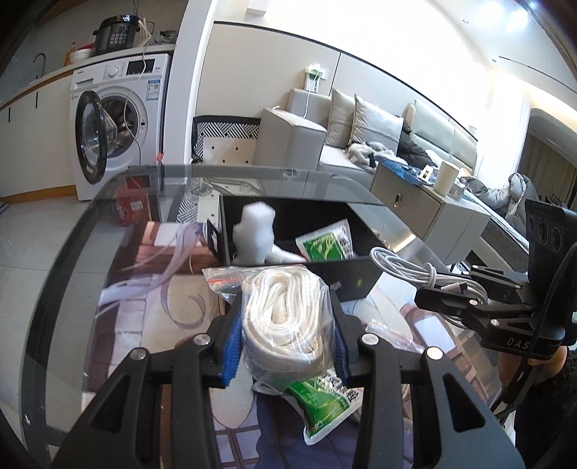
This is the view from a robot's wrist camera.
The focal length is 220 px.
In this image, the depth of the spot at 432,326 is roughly 24 centimeters.
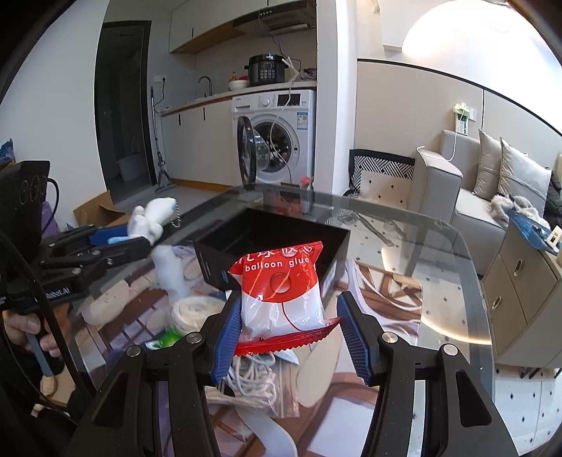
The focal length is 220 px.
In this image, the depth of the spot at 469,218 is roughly 76 centimeters.
